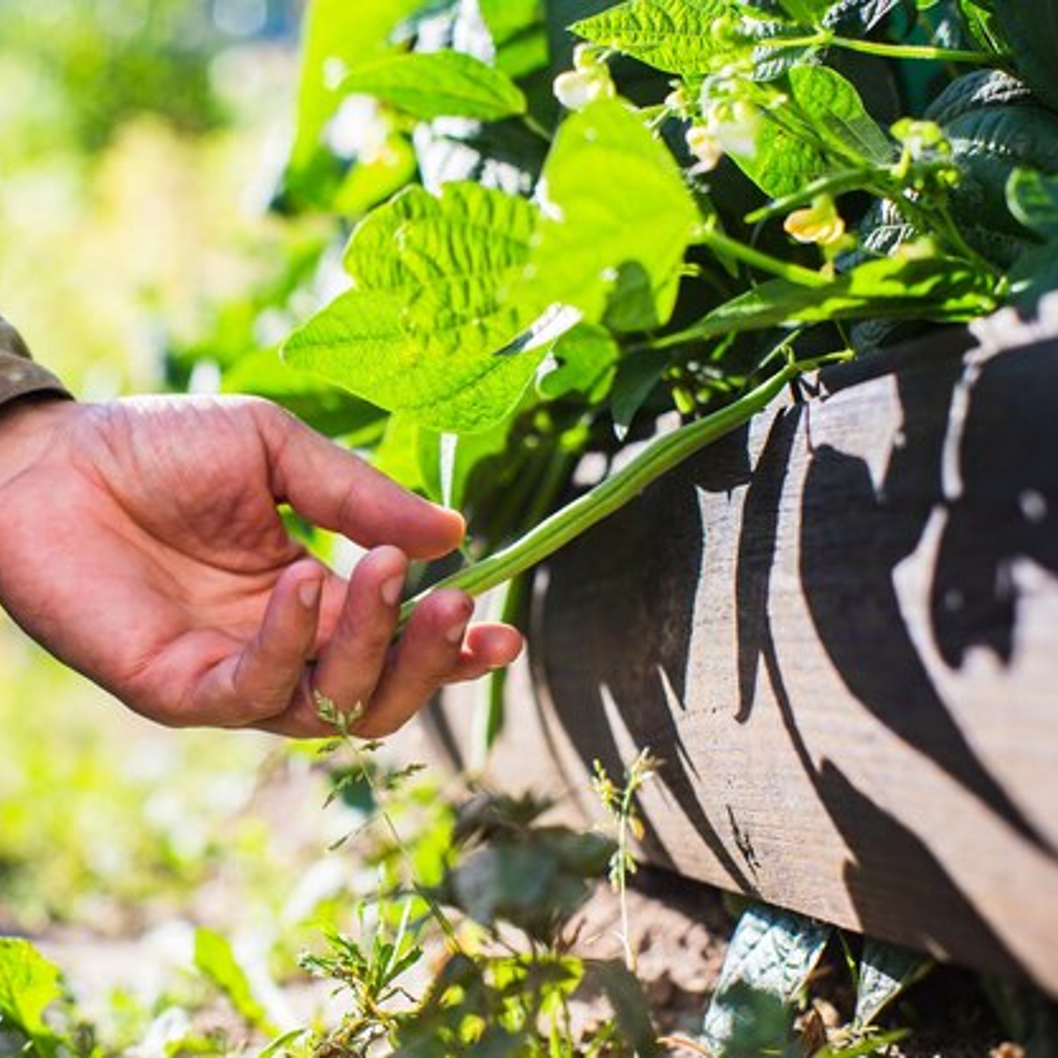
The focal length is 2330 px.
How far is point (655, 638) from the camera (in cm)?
68.5
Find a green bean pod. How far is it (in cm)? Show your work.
Location: (615, 488)
Opposite edges: (402, 625), (843, 356)
Size in pixels = sqrt((843 - 402)**2 + (625 - 356)**2) = 517 px
Actual size ~ 14.1 cm
Depth = focal length * actual size / size in pixels = 2330 * 14.1 / 517 = 63.5 cm
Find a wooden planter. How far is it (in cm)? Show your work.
Location: (846, 655)
Opposite edges: (749, 894), (988, 320)
Size in pixels = sqrt((988 - 749)**2 + (894 - 320)**2) = 622 px
Actual size ~ 15.1 cm
Depth = focal length * actual size / size in pixels = 2330 * 15.1 / 622 = 56.6 cm
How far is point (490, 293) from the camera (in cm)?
58.6
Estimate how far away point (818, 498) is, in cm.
58.5
